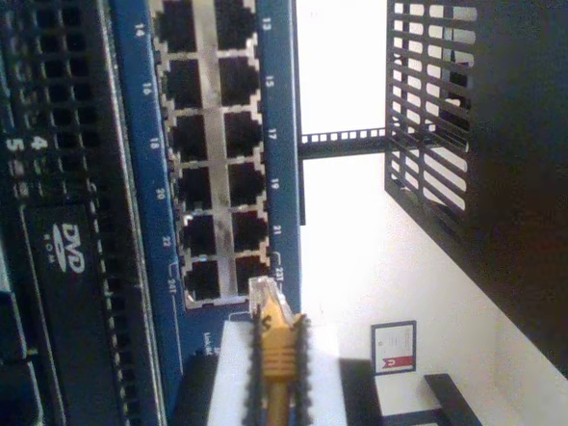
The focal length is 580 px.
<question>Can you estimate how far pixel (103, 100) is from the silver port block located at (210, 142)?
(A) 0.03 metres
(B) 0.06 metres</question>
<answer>A</answer>
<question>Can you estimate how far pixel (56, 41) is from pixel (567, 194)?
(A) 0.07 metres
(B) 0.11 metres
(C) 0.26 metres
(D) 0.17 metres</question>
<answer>C</answer>
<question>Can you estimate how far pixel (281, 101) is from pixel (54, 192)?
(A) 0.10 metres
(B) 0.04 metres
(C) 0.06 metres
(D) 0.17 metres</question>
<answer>C</answer>
